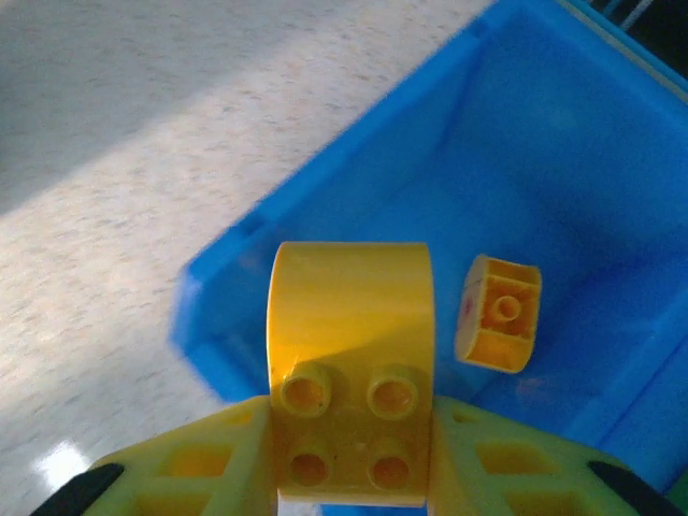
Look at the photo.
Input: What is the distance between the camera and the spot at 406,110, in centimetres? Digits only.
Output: 18.5
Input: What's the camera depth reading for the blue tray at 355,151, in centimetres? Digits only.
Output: 17.6
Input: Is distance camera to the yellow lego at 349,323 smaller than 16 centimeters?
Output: yes
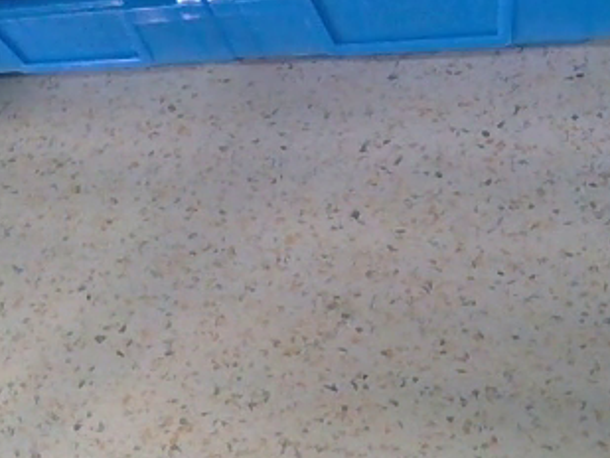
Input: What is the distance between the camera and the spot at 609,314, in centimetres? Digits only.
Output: 24.8
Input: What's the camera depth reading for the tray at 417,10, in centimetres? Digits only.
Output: 27.9
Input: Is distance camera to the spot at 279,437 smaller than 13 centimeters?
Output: no
